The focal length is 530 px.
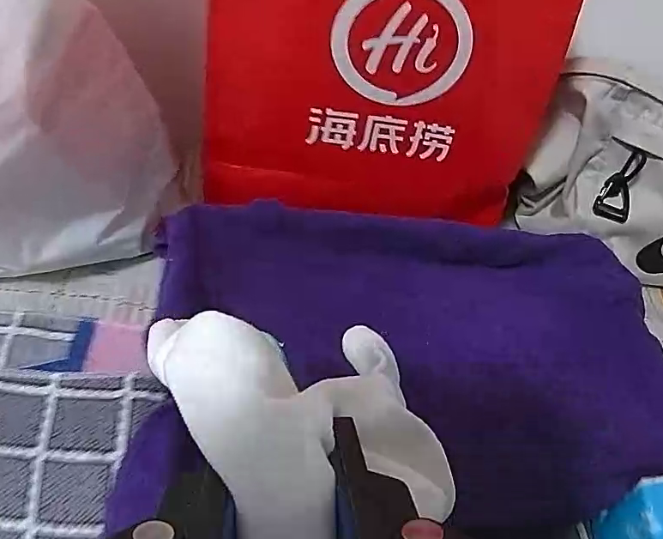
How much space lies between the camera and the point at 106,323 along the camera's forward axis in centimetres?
29.3

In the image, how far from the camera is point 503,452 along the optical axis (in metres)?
0.281

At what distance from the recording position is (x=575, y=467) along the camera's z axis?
281 mm

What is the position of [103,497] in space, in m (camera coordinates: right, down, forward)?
(-0.106, 0.107, 0.215)

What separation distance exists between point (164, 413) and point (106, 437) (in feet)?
0.159

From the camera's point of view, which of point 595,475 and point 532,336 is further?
point 532,336

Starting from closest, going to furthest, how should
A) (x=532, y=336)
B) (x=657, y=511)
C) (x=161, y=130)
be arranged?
(x=657, y=511)
(x=161, y=130)
(x=532, y=336)

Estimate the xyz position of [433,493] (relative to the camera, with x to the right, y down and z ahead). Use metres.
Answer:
(0.029, 0.060, 0.132)

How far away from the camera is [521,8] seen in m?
0.278

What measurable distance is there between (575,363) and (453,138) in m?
0.177

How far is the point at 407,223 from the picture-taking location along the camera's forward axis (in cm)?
36.1

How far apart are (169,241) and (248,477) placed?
9.26 inches

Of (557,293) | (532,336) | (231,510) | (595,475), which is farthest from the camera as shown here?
(557,293)

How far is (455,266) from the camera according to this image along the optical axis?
38.4cm

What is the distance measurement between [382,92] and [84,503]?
0.283 m

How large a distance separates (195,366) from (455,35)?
0.869 ft

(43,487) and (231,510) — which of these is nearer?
(231,510)

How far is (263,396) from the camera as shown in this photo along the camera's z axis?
103mm

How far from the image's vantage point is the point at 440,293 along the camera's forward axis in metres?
0.365

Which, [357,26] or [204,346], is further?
[357,26]

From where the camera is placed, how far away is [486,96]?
320mm

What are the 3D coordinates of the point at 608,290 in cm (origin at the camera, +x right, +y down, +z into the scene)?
(21.8, 1.4, 37.4)

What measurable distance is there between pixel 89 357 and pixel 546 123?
1.237 feet
